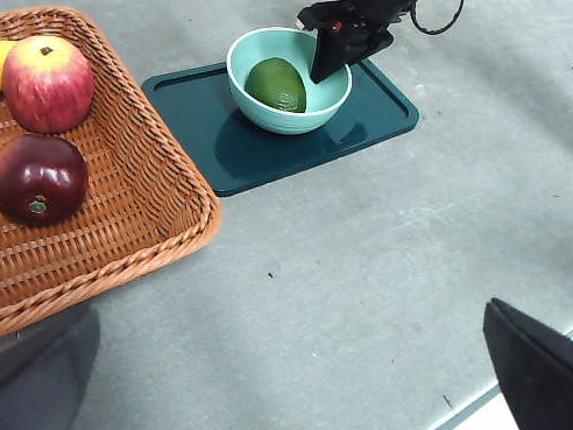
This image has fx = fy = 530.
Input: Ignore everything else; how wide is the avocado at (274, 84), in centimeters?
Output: 5.8 centimeters.
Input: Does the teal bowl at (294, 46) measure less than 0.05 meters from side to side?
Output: No.
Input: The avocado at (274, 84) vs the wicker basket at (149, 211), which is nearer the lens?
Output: The wicker basket.
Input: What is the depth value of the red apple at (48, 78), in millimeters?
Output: 414 millimeters.
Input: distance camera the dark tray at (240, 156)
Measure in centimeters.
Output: 49.2 centimeters.
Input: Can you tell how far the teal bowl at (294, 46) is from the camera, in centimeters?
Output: 53.6 centimeters.
